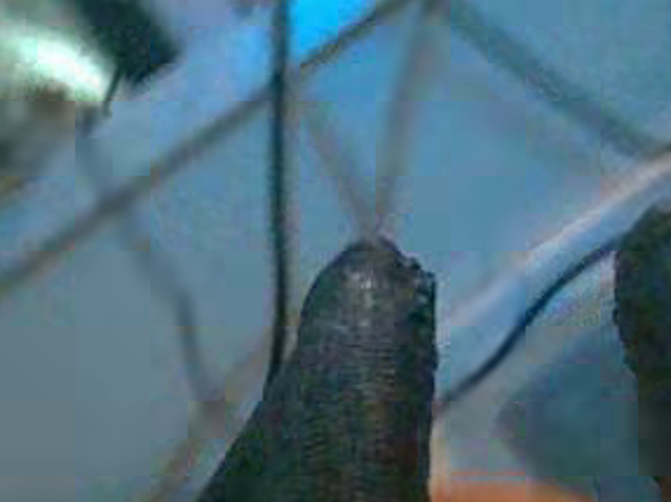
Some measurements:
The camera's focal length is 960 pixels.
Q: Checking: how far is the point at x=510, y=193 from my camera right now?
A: The distance from the camera to the point at x=510, y=193 is 51.8 centimeters.
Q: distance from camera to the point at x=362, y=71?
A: From the lens, the point at x=362, y=71 is about 50.2 centimeters away.
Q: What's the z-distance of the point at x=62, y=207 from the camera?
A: The point at x=62, y=207 is at a depth of 49.9 centimeters.
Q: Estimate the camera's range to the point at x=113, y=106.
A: The range from the camera to the point at x=113, y=106 is 49.0 centimeters.
